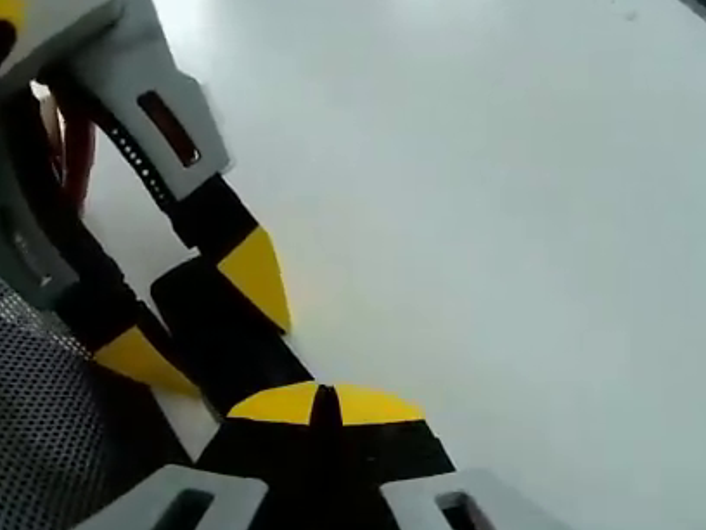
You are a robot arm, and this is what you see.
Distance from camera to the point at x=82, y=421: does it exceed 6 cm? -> Yes
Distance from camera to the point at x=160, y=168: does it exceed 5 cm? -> Yes
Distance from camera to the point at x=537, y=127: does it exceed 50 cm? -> No
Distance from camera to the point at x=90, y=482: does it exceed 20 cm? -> No
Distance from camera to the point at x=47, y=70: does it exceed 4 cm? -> Yes
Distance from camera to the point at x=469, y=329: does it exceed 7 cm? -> Yes
